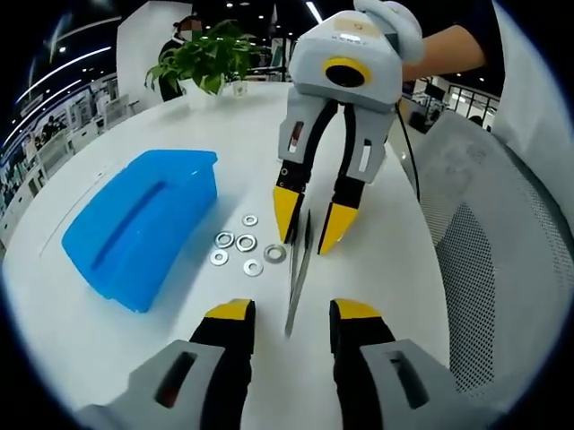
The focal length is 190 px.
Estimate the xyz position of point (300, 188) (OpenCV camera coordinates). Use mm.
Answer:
(8, -22, 147)

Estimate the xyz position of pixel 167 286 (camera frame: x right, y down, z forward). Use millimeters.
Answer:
(-101, 58, 124)

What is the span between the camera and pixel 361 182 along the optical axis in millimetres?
135

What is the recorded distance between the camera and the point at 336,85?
0.312 feet

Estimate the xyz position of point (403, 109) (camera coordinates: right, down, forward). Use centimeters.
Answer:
(310.3, -295.0, 395.3)

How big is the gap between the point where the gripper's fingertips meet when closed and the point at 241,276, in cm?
5.0

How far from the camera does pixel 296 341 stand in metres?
0.107

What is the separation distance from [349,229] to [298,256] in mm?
62

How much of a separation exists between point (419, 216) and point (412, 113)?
5.484m

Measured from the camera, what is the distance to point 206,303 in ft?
0.395

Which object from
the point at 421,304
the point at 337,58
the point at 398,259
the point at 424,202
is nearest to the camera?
the point at 337,58

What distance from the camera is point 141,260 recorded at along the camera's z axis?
0.099 meters

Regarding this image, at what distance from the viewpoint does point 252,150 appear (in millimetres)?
296

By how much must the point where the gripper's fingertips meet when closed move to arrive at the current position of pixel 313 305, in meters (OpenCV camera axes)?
(0.013, 0.007, 0.012)

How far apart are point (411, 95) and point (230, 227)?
6.585 meters

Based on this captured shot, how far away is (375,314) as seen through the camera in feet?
0.264

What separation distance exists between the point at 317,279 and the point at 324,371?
0.073m

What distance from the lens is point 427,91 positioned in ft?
10.365

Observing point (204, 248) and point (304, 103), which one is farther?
point (204, 248)

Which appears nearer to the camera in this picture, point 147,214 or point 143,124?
point 147,214

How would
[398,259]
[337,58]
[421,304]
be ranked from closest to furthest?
1. [337,58]
2. [421,304]
3. [398,259]

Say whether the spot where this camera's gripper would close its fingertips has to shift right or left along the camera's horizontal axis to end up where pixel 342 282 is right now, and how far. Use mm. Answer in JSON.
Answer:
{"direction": "right", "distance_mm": 38}

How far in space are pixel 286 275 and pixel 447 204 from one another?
26.4 cm

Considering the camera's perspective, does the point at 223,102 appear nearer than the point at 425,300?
No

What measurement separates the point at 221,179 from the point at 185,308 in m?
0.168

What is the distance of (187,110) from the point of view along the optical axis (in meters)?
0.550

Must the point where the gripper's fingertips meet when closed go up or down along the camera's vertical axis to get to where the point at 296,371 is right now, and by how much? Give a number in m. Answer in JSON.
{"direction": "down", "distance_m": 0.041}
